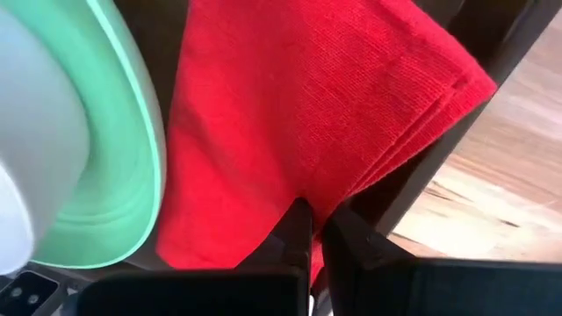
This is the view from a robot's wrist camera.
The napkin @ x=262, y=104 lies at a distance from the spot at x=294, y=156 of about 2.6 cm.
Measured from the camera, the closer of the napkin @ x=262, y=104 and the spot at x=46, y=266 is the napkin @ x=262, y=104.
Looking through the camera, the spot at x=294, y=156 is about 10.4 cm away.
The Euclidean distance from the spot at x=267, y=104 to the spot at x=156, y=215 measures 9.9 cm.
Along the camera's viewing axis, the spot at x=509, y=152 is 14.0 cm out.
Looking through the camera, the spot at x=503, y=37 is about 9.8 cm away.
The real-world distance between the spot at x=509, y=152 and the spot at x=46, y=266 is approximately 42.2 cm.
The spot at x=267, y=104 appears at a camera distance of 11.1 cm.
